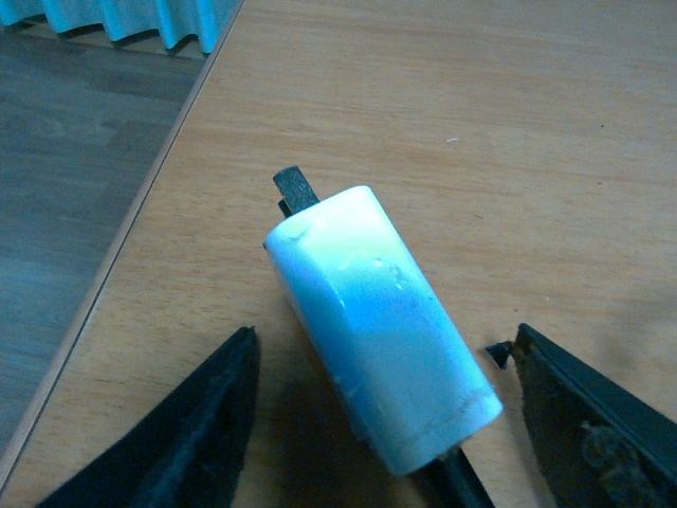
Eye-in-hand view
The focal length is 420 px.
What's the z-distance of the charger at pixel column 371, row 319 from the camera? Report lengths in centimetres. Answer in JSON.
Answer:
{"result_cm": 8.2}
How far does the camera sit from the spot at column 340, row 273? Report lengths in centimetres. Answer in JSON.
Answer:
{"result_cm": 8.7}
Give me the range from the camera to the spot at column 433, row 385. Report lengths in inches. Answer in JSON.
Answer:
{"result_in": 3.0}
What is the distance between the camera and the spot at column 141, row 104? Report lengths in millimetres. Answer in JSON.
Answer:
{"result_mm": 1053}
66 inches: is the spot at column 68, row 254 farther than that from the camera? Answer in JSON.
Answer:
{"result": false}
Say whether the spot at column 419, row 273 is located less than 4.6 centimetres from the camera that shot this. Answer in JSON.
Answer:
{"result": false}
